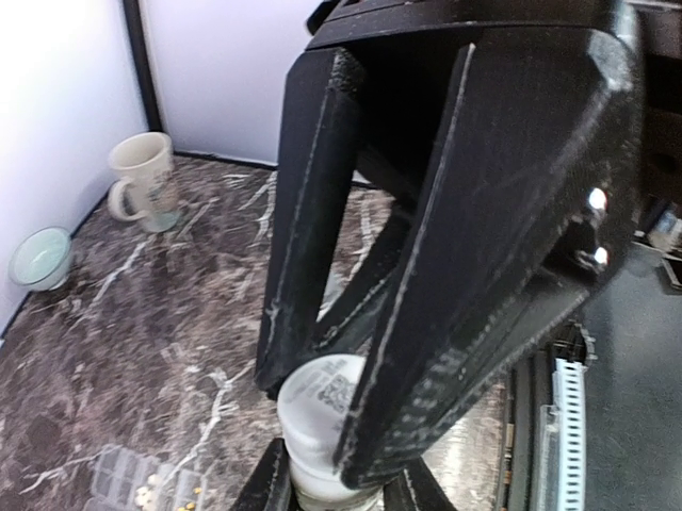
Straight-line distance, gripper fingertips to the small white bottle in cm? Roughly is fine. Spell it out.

three centimetres

